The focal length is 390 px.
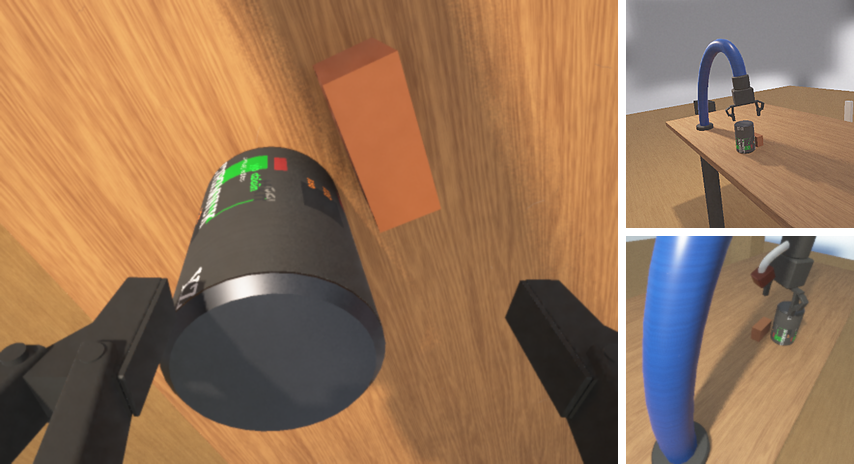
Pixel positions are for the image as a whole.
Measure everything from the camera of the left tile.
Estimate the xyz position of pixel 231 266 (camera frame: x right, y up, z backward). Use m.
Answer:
(-0.023, -0.010, -0.116)

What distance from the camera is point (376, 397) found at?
32.0 centimetres

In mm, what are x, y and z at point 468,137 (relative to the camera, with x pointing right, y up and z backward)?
(84, 50, -207)

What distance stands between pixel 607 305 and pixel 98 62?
1.157 ft

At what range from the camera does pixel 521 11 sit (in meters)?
0.18

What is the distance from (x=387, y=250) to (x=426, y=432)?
0.21 meters

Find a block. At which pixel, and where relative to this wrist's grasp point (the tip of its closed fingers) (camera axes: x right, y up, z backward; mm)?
[380,132], offset (19, 57, -54)

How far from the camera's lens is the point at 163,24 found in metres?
0.17

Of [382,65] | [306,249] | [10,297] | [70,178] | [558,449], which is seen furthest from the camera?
[10,297]

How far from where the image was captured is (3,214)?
0.21 meters

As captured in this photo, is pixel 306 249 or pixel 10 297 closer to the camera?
pixel 306 249

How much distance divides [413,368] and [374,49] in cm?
23.8

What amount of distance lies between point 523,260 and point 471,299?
4.2 centimetres

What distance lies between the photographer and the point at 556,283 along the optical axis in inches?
3.89

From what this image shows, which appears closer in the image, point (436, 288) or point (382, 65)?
point (382, 65)

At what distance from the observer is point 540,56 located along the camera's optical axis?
0.19 meters

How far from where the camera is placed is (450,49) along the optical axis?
0.18m

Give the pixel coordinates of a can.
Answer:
(273,299)

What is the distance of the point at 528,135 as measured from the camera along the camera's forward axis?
209mm
